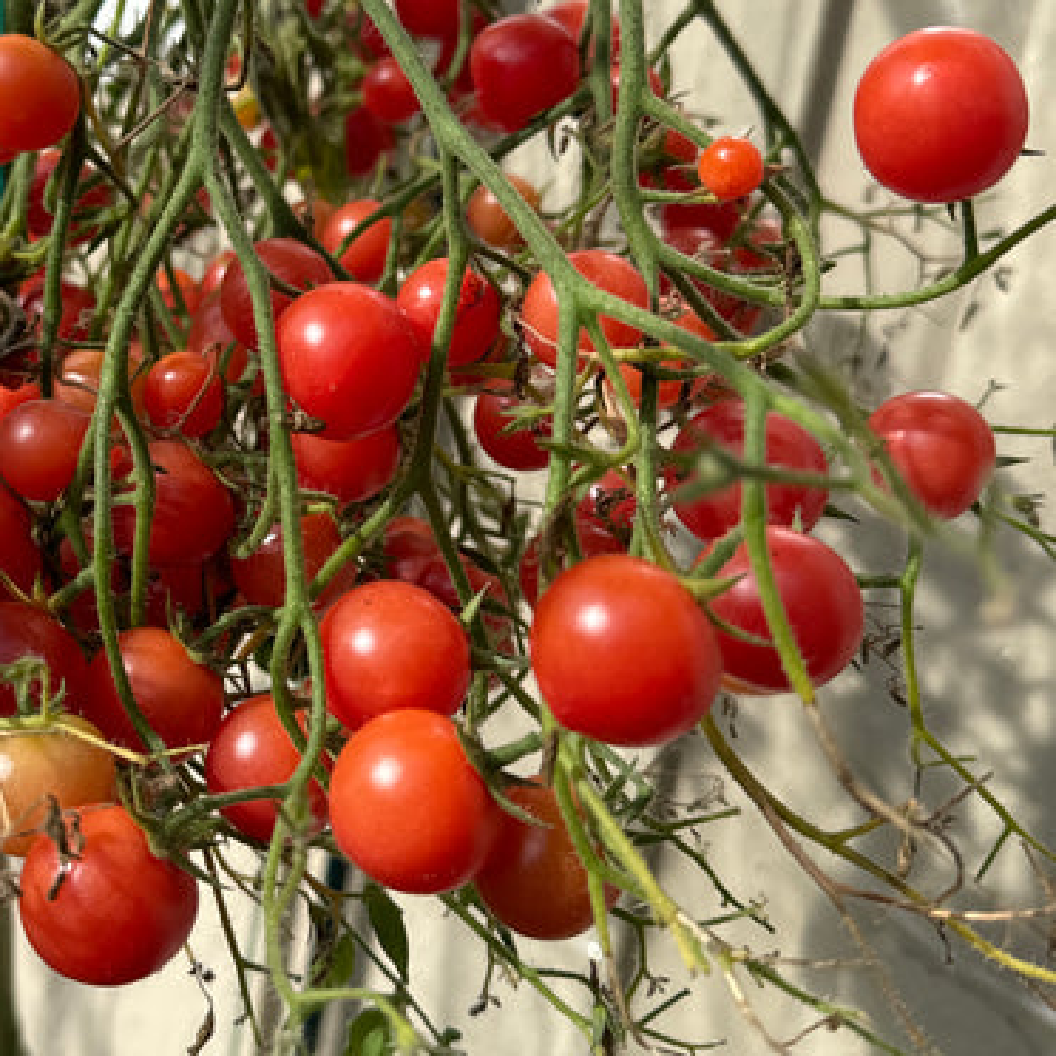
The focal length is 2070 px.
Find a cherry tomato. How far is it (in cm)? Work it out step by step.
Position in the image: (623, 651)
Endpoints: (554, 577), (694, 725)
Apparent size = sqrt((694 - 554)**2 + (725 - 577)**2) = 204 px
Real size ~ 2.5 cm
Depth = focal length * real size / apparent size = 2070 * 2.5 / 204 = 25.4 cm
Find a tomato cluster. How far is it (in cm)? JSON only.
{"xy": [333, 447], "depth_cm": 31.2}
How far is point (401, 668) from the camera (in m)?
0.281
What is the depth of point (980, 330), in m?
0.427
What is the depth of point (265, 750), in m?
0.300
